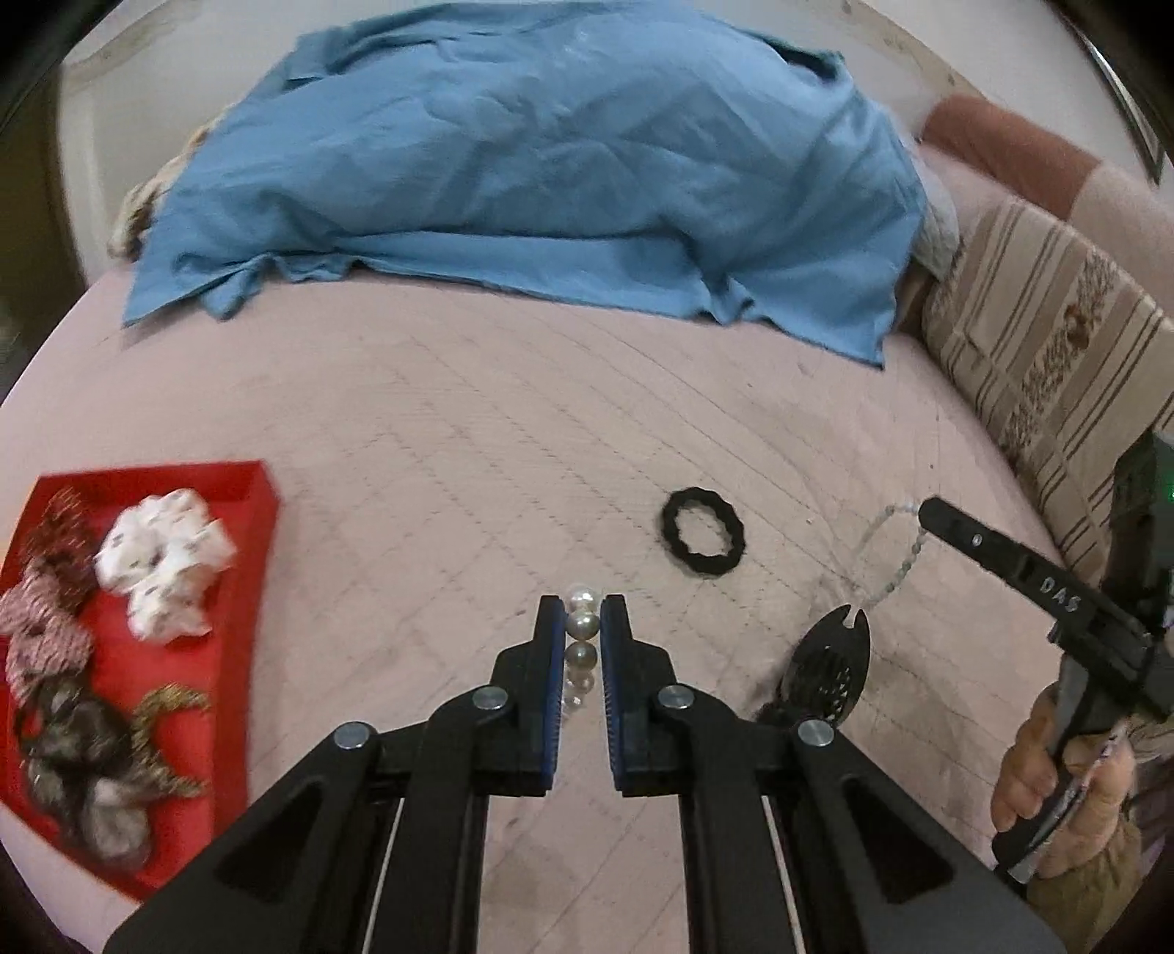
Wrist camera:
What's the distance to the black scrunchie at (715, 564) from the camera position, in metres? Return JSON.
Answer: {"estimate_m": 0.252}
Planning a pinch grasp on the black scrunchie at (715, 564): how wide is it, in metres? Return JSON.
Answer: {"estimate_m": 0.057}
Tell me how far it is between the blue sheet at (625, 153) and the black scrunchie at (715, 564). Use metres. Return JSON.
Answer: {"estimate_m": 0.393}
